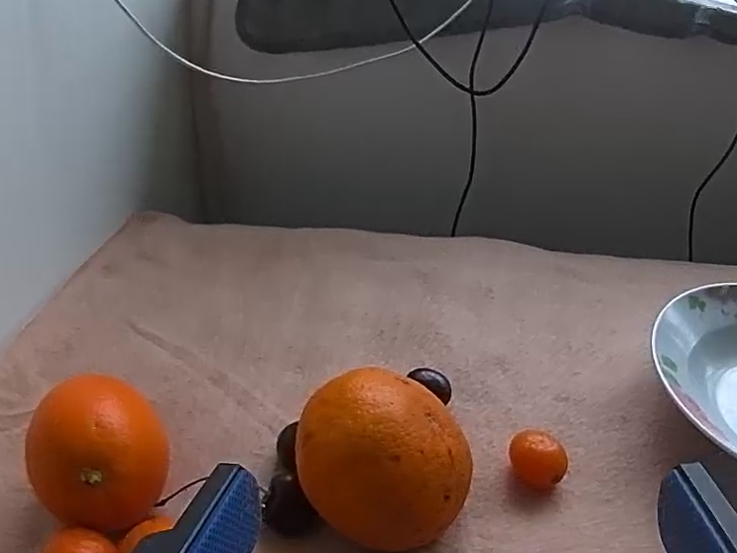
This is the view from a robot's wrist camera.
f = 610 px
<question>For this photo, is the large orange located at [380, 452] or the windowsill located at [286, 12] closer to the camera?</question>
<answer>the large orange</answer>
<question>Before the grasp: does the large orange located at [380, 452] fit within a 50 millimetres grip aperture?</question>
<answer>no</answer>
